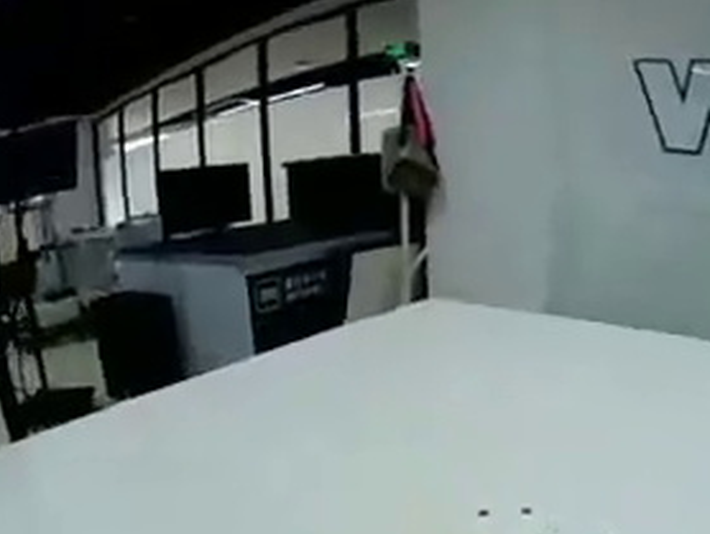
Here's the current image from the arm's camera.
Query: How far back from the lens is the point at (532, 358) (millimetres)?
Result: 717
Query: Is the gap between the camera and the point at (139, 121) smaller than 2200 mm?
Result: no
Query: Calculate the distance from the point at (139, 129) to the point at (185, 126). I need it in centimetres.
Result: 86.0
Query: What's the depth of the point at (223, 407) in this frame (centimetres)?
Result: 61.1
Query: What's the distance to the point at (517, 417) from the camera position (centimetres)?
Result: 53.3
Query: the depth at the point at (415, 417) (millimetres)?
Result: 554
